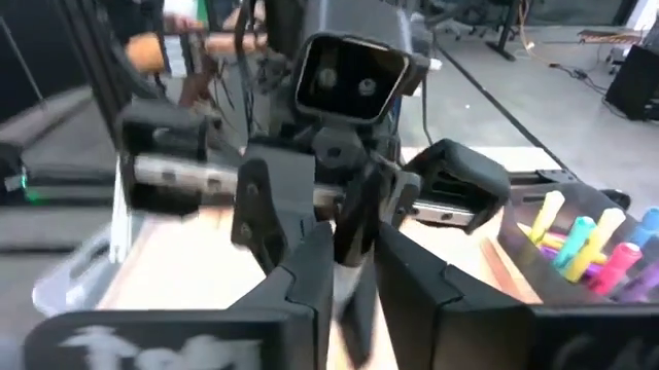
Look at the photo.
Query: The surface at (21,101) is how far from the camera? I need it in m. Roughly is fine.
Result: 2.55 m or so.
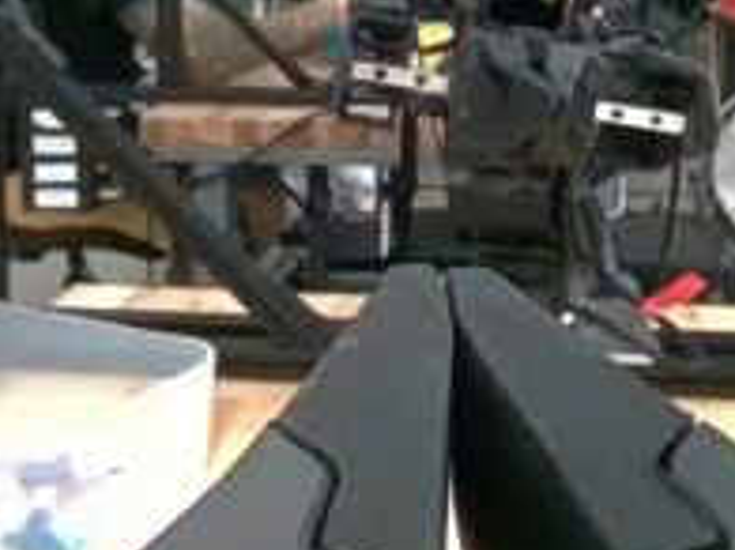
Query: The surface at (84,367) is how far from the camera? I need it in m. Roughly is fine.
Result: 0.74 m or so.
